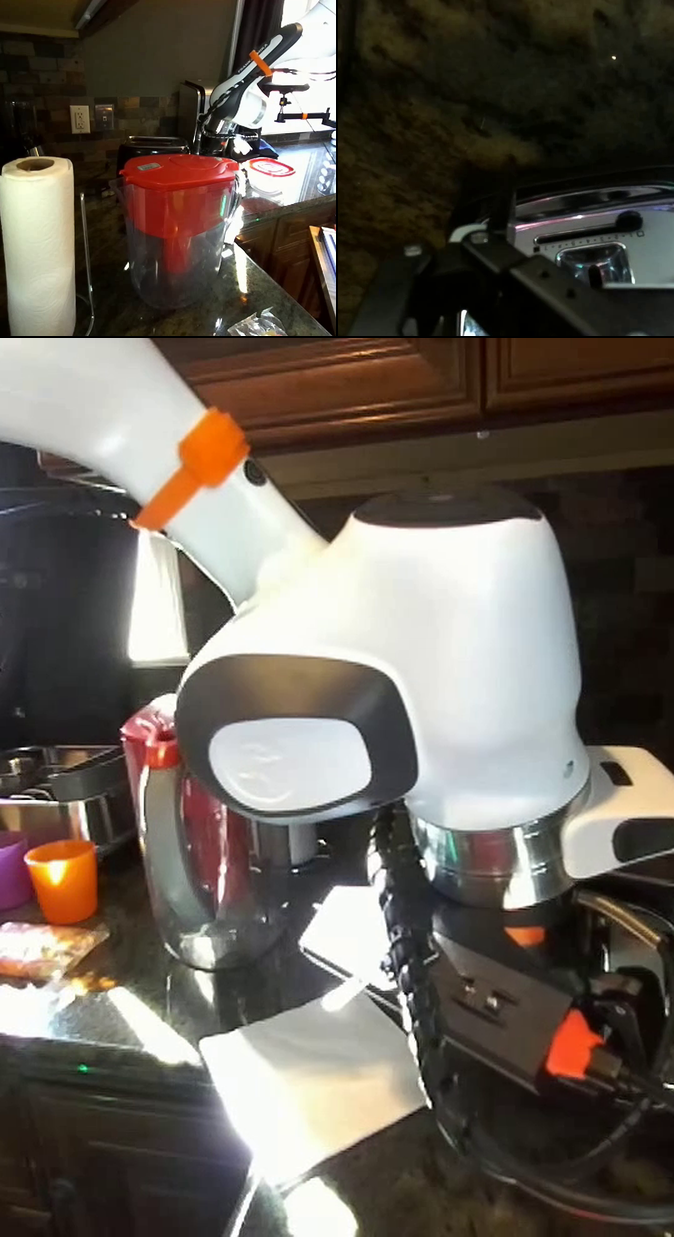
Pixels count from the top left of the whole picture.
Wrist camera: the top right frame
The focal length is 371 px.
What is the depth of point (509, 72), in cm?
19.3
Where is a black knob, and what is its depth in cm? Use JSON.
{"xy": [629, 222], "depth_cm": 19.0}
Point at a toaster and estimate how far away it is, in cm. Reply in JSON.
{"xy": [667, 248], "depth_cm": 18.0}
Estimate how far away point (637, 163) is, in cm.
21.9
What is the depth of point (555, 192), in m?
0.198
